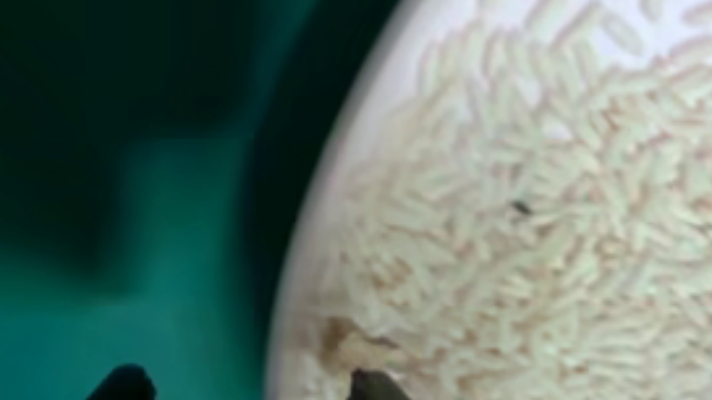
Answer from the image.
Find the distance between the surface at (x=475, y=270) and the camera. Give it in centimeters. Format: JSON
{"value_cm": 11.0}
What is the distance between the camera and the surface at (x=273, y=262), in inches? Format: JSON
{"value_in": 4.3}
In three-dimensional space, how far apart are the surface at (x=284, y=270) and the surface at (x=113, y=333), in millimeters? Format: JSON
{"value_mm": 23}
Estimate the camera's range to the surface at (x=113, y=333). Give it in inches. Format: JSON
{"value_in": 4.3}
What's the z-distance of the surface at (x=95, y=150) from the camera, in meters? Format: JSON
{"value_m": 0.098}
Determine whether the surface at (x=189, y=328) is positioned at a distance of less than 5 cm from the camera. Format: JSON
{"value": false}
